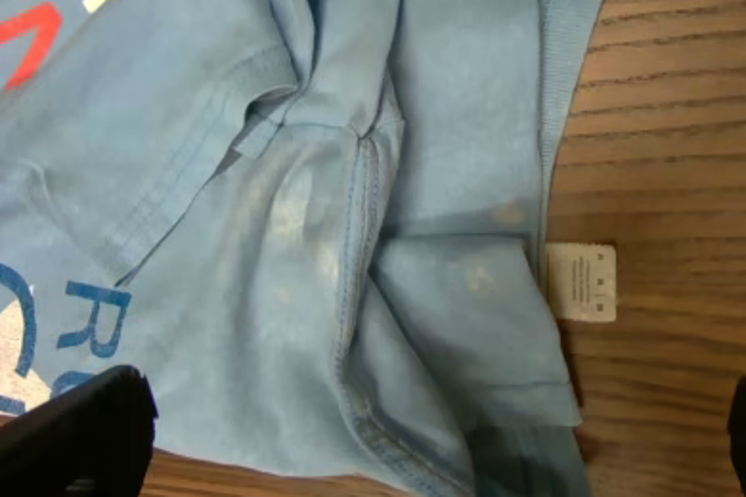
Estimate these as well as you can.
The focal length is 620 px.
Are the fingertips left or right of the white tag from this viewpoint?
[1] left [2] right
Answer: 1
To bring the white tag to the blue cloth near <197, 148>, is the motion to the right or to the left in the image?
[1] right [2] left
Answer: 2
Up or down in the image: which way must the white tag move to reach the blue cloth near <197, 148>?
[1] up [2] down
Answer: 1
